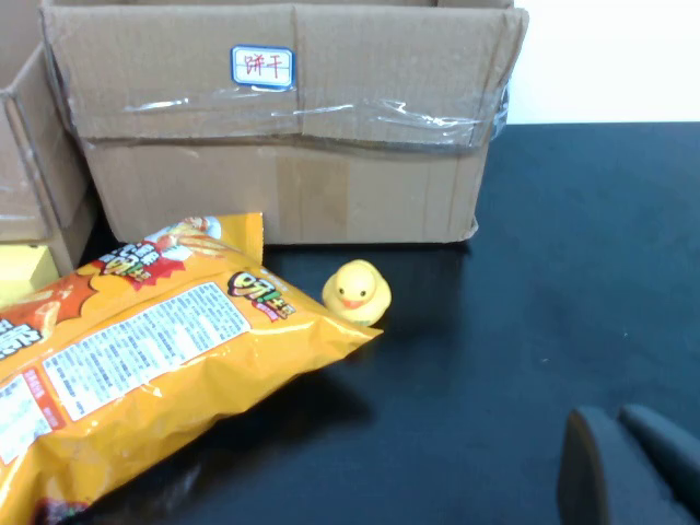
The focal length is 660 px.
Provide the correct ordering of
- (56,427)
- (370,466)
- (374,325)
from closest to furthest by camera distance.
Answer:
(56,427), (370,466), (374,325)

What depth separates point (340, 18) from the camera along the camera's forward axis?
38.9 cm

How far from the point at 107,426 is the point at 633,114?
1.965 ft

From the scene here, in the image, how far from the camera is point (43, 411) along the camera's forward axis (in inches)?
12.86

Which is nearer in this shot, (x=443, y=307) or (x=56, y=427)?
(x=56, y=427)

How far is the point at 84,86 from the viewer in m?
0.42

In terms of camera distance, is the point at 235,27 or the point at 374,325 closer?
the point at 235,27

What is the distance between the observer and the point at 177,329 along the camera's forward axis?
363 millimetres

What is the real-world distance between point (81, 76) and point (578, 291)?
0.37 m

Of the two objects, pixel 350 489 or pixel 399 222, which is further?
pixel 399 222

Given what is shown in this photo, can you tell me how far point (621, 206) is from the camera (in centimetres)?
57.4

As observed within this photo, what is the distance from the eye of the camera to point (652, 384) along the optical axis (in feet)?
1.41

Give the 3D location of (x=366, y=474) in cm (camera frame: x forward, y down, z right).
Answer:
(37.6, 11.1, 1.1)

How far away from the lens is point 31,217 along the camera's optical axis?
0.45m

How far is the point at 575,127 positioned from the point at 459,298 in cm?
29.0

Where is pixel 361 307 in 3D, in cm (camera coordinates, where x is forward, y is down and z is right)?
(44.2, 2.0, 0.9)

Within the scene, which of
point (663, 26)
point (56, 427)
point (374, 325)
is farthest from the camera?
point (663, 26)

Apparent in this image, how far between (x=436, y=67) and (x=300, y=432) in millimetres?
237

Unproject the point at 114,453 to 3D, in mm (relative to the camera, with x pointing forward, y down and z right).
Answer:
(341, 90, -119)

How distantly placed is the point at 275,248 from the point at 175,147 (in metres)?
0.11

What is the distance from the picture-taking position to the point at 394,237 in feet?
1.70

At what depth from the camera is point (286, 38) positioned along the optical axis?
39.7cm

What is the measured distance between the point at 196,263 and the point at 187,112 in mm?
102
